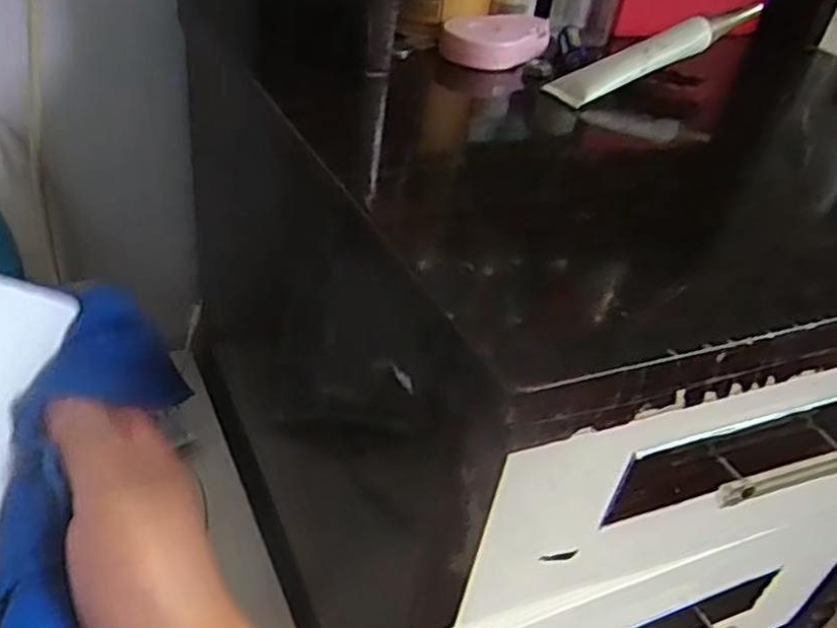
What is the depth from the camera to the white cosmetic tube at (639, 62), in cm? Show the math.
Opposite edges: (556, 99), (765, 3)
Physical size parallel to the image plane ≈ 12.2 cm
Size in pixels = sqrt((765 - 556)^2 + (99 - 3)^2) = 230 px
Focal length ≈ 740 px
Depth = focal length * physical size / size in pixels = 740 * 12.2 / 230 = 39.3 cm
